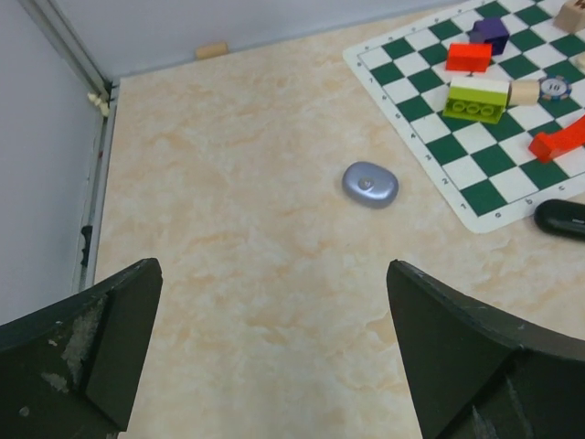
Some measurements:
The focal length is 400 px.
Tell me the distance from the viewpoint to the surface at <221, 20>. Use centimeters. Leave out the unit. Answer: 60.8
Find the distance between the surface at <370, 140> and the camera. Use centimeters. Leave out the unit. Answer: 50.4
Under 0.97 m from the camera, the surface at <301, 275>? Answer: Yes.
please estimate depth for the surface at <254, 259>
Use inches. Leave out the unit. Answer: 17.6
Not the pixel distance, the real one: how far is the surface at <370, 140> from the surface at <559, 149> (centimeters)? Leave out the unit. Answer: 20.4
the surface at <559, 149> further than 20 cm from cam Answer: Yes.
